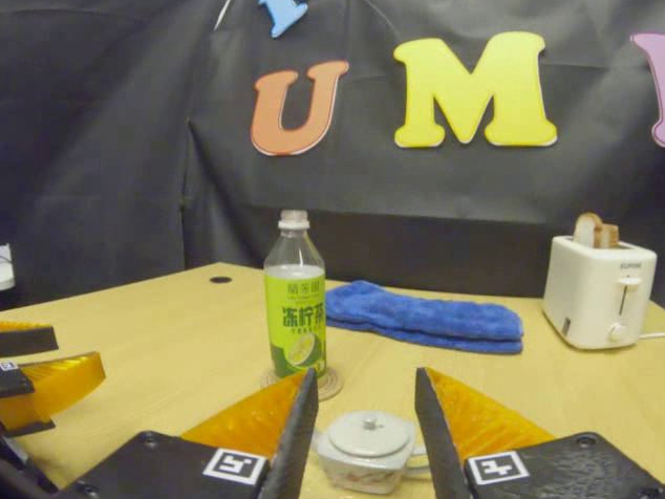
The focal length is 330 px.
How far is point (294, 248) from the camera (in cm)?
31.2
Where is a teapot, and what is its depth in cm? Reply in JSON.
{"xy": [369, 448], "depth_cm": 16.5}
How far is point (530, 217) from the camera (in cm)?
63.6
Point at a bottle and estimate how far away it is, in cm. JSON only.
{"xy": [296, 301], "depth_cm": 30.0}
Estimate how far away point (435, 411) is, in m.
0.10
